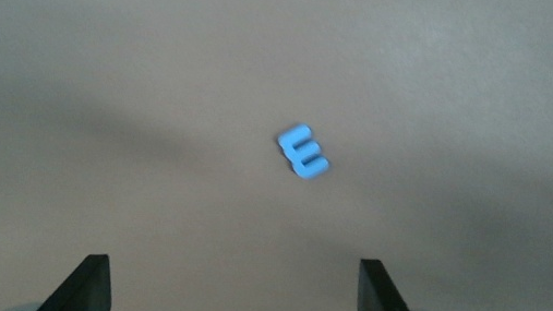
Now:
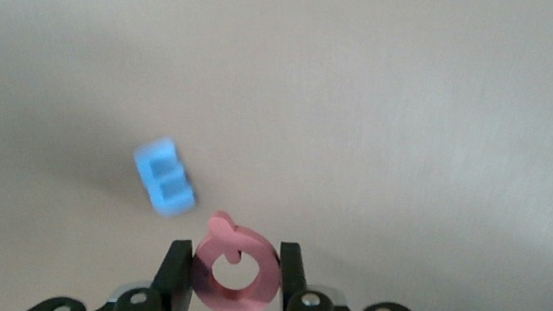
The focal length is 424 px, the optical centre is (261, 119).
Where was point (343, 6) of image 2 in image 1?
out of view
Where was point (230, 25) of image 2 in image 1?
[341, 27]
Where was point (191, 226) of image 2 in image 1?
[326, 189]
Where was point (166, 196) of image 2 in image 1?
[307, 169]
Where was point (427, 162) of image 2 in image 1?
[510, 114]
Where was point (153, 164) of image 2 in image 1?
[294, 146]
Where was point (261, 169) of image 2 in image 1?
[376, 138]
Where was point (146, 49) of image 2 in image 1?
[276, 56]
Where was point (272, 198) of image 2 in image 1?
[387, 159]
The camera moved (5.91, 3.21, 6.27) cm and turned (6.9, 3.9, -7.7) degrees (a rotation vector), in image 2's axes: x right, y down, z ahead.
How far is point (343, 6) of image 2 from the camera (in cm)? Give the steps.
In image 1: out of view, so can't triangulate
Estimated depth ≈ 24.7 cm
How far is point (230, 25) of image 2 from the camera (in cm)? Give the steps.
In image 1: (341, 27)
Lens distortion: small
With the camera's turn undone = (341, 27) rotated by (-6.9, -3.9, 7.7) degrees = (318, 89)
Parallax in x = 318 − 230 = 88 px
Pixels from centre = 318 − 261 = 57 px
Depth = (focal length × move right − pixels from centre × move ahead) / parallax = (424 × 5.91 − 57 × 6.27) / 88 = (2505.84 − 357.39) / 88 = 2148.45 / 88 = 24.4 cm
